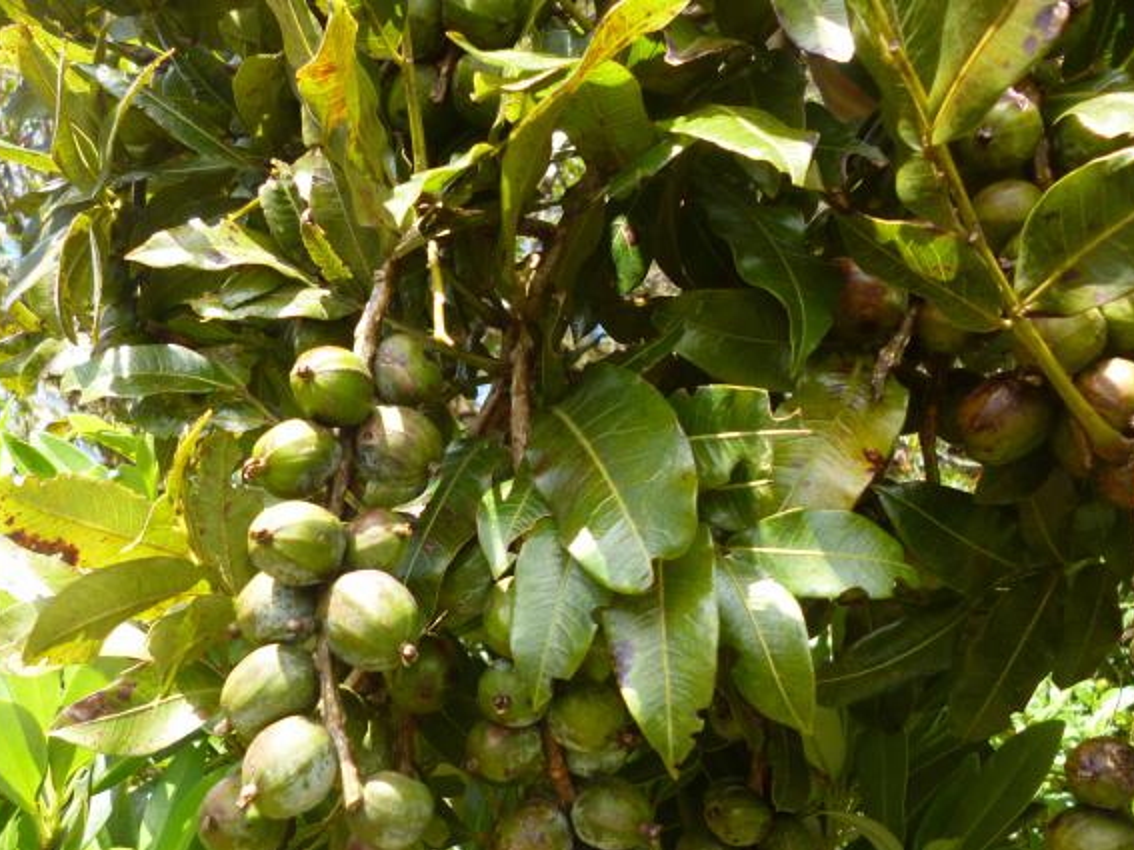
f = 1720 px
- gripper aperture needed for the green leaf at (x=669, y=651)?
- Approximately 1.2in.
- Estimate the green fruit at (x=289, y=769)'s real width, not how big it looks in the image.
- Approximately 1.2in.
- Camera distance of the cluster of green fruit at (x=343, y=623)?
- Approximately 19.3in.
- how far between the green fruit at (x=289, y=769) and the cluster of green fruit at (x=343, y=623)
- Approximately 1.7in.
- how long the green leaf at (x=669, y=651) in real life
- Approximately 2.7in.
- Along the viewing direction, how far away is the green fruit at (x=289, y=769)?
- Approximately 19.0in.
